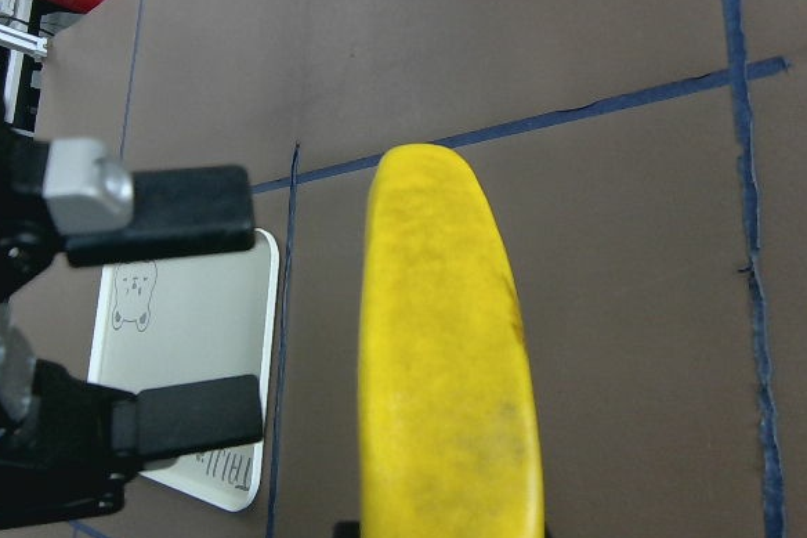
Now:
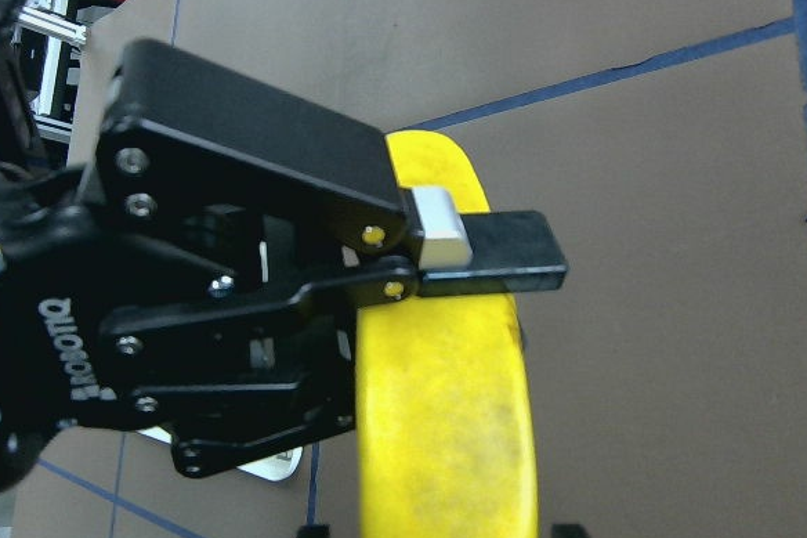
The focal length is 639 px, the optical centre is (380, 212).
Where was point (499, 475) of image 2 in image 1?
moved
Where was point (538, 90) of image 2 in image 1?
[488, 128]
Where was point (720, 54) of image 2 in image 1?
[660, 102]
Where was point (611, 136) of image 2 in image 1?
[557, 178]
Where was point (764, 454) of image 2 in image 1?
[699, 499]
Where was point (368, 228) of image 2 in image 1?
moved
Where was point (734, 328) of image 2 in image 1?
[671, 374]
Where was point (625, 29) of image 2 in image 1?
[571, 72]
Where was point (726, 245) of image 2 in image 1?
[664, 291]
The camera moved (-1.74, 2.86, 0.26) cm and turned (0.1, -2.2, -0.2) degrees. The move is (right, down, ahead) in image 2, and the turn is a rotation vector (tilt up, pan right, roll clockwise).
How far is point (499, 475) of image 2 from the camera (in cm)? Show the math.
Same point in image 1: it moved, so can't triangulate
Estimated depth ≈ 12.2 cm
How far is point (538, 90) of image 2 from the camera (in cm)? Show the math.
Same point in image 1: (488, 128)
Lens distortion: small
With the camera's turn undone = (488, 128) rotated by (-0.1, 2.2, 0.2) degrees = (514, 129)
Disparity in y = 129 - 90 = 39 px
Pixels from centre = 129 - 212 = -83 px
Depth = (focal length * move down - pixels from centre * move ahead) / disparity = (639 * 2.86 - (-83) * 0.26) / 39 = (1827.54 - (-21.58)) / 39 = 1849.12 / 39 = 47.4 cm
